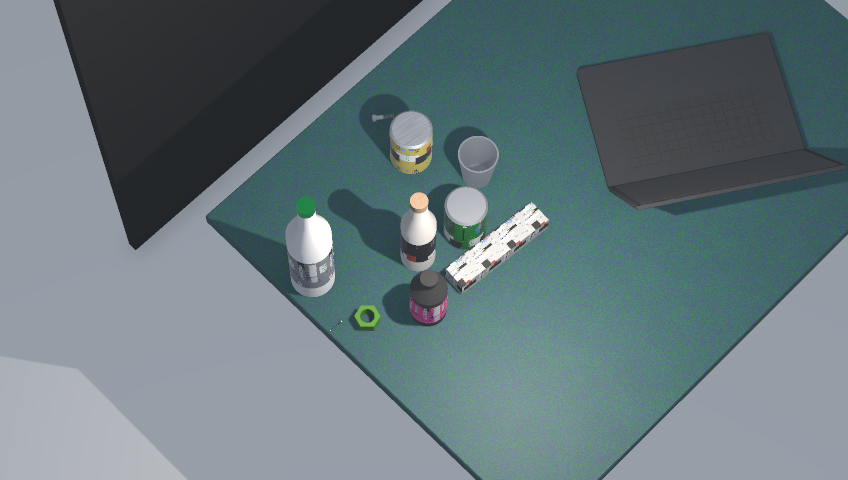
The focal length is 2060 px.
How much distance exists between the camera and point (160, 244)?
13.865 ft

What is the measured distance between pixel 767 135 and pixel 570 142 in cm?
34.9

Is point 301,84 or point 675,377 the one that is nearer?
point 675,377

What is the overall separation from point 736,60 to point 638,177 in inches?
11.73

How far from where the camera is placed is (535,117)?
366.5 cm

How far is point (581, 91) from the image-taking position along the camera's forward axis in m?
3.679

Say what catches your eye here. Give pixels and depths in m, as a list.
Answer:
- can [411, 142]: 3.521 m
- bottle [418, 234]: 3.410 m

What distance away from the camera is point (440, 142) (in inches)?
143.45

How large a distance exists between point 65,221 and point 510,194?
1097 millimetres

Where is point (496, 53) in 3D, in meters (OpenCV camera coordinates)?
(0.131, -0.337, 3.714)

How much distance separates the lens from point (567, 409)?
3.452 m

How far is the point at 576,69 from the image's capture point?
12.150 feet

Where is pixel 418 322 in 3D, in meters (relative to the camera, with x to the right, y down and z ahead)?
(-0.009, 0.141, 3.503)

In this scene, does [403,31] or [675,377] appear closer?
[675,377]

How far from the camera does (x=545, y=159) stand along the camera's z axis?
143.02 inches

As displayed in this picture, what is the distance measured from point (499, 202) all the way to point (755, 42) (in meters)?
0.562

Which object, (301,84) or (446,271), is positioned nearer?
(446,271)

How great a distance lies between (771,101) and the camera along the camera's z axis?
3669 mm
